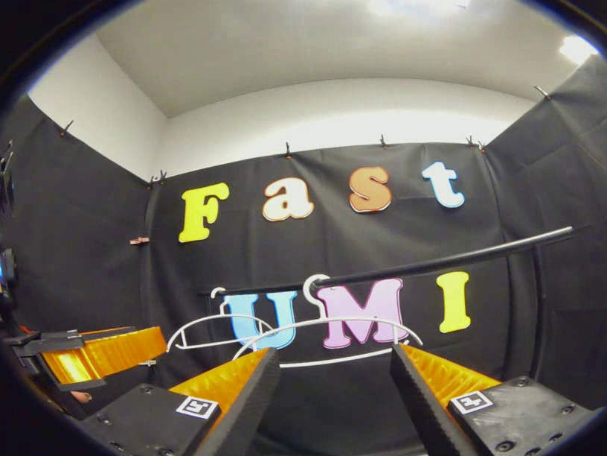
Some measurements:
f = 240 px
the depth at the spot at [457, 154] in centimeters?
about 107.9 cm
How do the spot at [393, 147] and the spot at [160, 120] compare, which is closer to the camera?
the spot at [393, 147]
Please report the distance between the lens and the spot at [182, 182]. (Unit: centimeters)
about 117.7 cm
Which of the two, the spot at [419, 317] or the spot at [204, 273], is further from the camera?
the spot at [204, 273]
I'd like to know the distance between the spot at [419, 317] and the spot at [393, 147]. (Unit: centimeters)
about 94.2 cm
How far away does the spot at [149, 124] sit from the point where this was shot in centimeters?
about 158.2 cm
